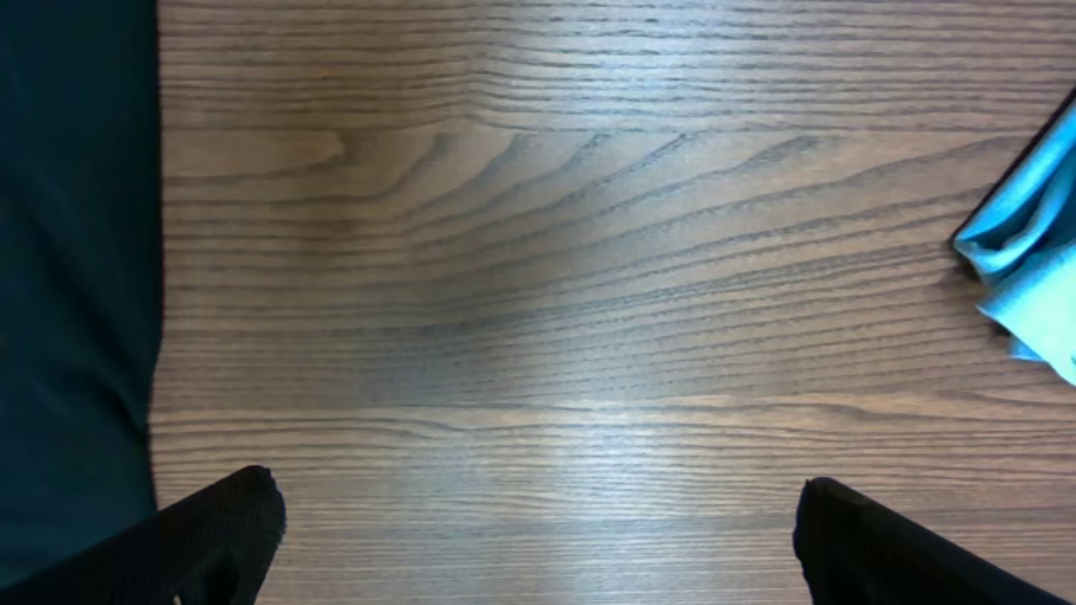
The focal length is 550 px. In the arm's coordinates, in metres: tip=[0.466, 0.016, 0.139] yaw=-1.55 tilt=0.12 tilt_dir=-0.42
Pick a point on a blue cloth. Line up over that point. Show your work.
Blue cloth: pixel (1017, 236)
Going straight down, the gripper lands at: (520, 267)
Error right in the image: about 0.215 m
Error up in the image: about 0.015 m
Image right, in the arm's axes = (cos(yaw), sin(yaw)) = (cos(-1.55), sin(-1.55)) = (0.021, -1.000)
Image up, in the arm's axes = (-sin(yaw), cos(yaw)) = (1.000, 0.021)
Move = error right * image right + error up * image up = 0.215 * (0.021, -1.000) + 0.015 * (1.000, 0.021) = (0.020, -0.215) m
New position = tip + move = (0.466, 0.016) + (0.020, -0.215) = (0.486, -0.199) m
Distance to move = sqrt(0.020^2 + (-0.215)^2) = 0.216 m
Lined up before the move (within 0.02 m)? 0.216 >= 0.02, so no
